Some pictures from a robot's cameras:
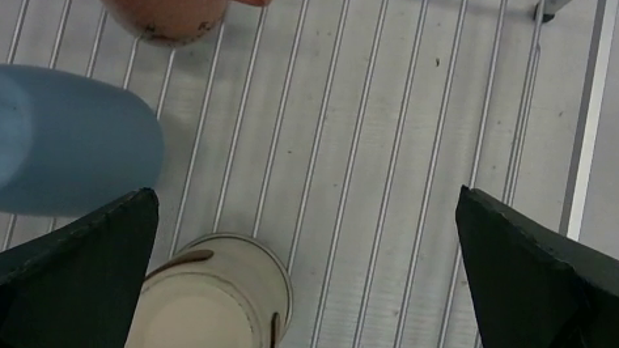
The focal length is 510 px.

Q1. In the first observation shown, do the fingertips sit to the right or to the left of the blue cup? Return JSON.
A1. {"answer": "right"}

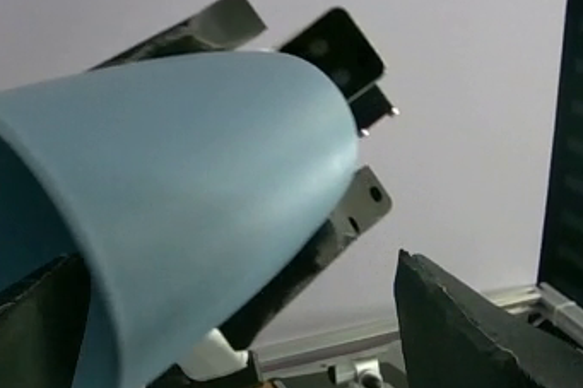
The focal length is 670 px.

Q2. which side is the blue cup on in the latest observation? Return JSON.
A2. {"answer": "left"}

